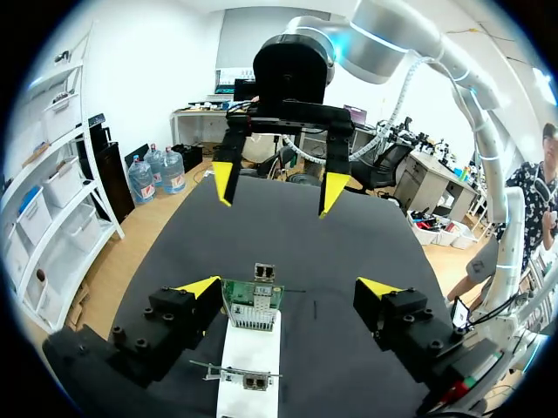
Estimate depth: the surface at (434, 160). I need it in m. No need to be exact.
The surface at (434, 160) sits about 1.82 m away.

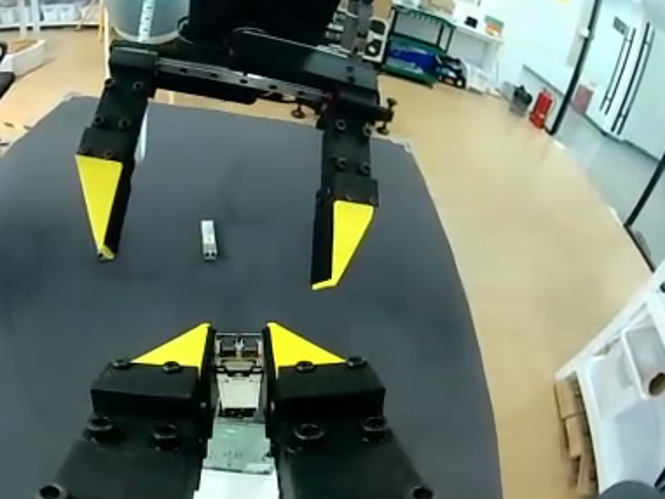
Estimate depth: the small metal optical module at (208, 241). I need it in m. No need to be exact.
The small metal optical module at (208, 241) sits about 0.38 m away.

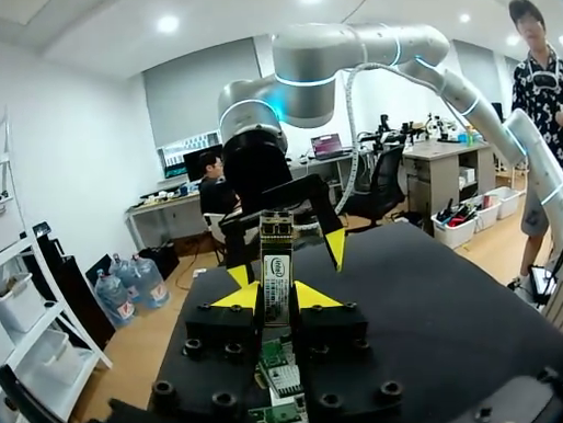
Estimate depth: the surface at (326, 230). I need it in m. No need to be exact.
The surface at (326, 230) sits about 0.23 m away.

